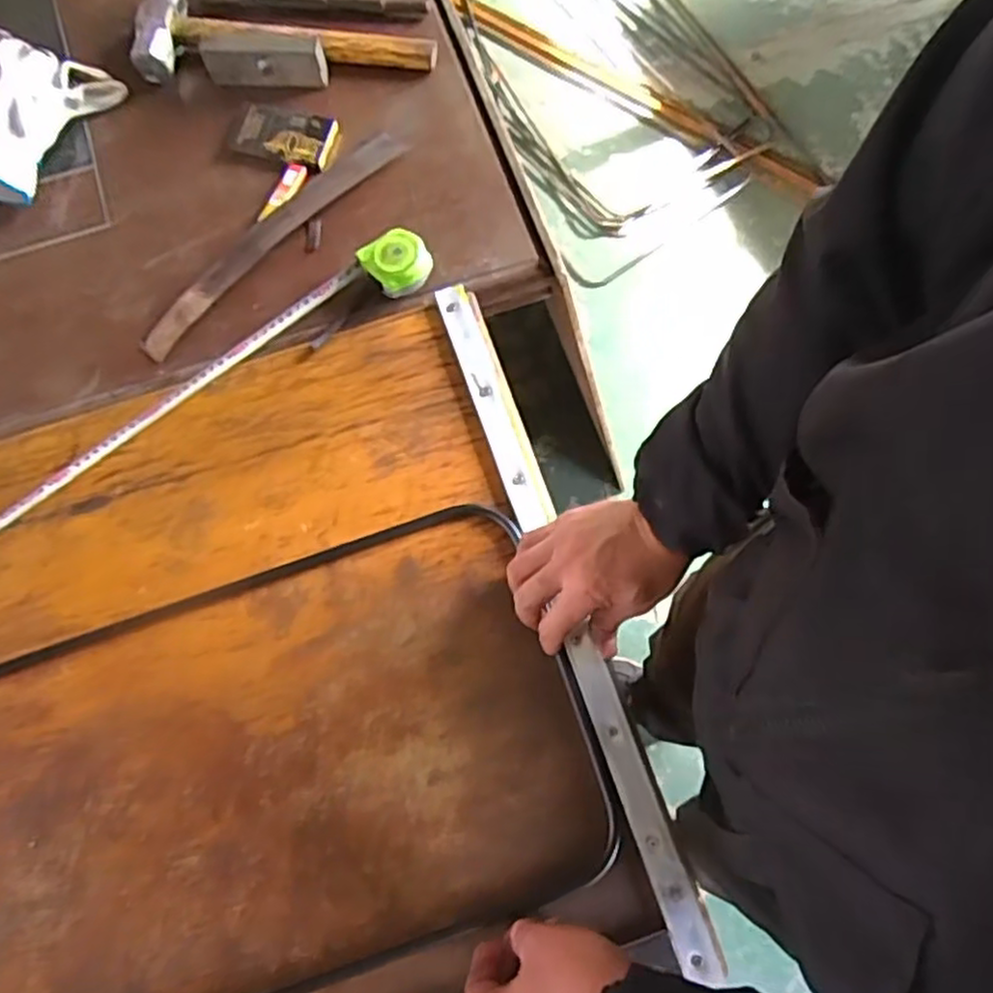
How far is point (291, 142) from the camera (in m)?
0.726
